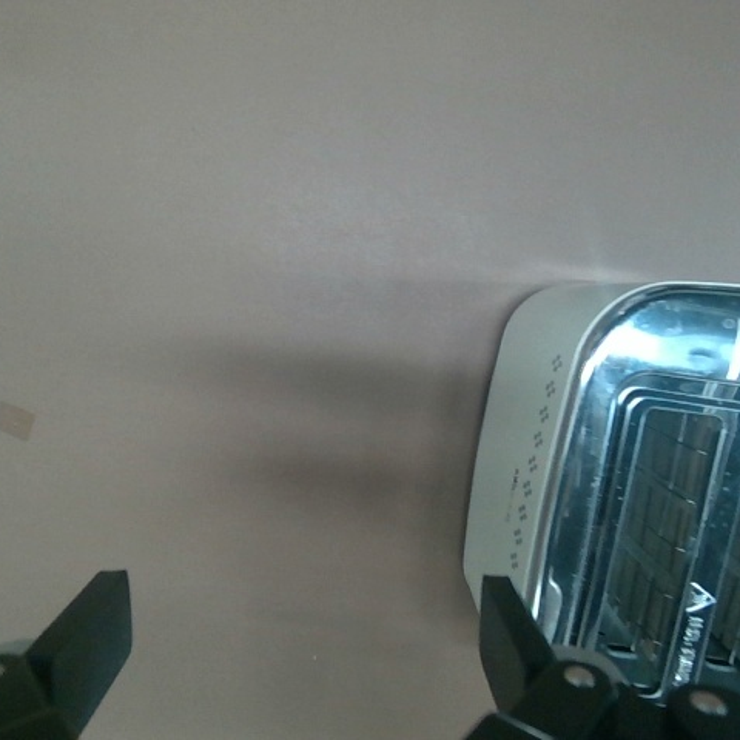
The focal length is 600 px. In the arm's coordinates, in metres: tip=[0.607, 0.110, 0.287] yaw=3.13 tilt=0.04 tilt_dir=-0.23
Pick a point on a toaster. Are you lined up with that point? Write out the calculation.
Toaster: pixel (657, 489)
Going straight down, the gripper lands at: (346, 409)
Offset right in the image ~ 0.164 m
Offset up in the image ~ -0.018 m
Image right, in the arm's axes = (cos(yaw), sin(yaw)) = (cos(3.13), sin(3.13)) = (-1.000, 0.012)
Image up, in the arm's axes = (-sin(yaw), cos(yaw)) = (-0.012, -1.000)
Move = offset right * image right + offset up * image up = 0.164 * (-1.000, 0.012) + (-0.018) * (-0.012, -1.000) = (-0.164, 0.020) m
Goal = tip + move = (0.607, 0.110) + (-0.164, 0.020) = (0.443, 0.130) m
Distance to move = sqrt((-0.164)**2 + 0.020**2) = 0.165 m
Lined up (within 0.02 m)? 0.165 >= 0.02, so no
